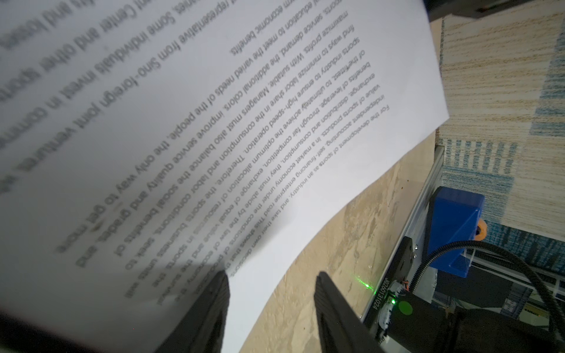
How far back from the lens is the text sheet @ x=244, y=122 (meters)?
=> Depth: 0.079 m.
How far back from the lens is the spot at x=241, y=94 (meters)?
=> Depth: 0.076 m.
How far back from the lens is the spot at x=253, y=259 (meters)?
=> Depth: 0.096 m.
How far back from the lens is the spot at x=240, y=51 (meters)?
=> Depth: 0.072 m.
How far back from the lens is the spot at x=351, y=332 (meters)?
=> Depth: 0.059 m.
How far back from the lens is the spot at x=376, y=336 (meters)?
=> Depth: 0.266 m.
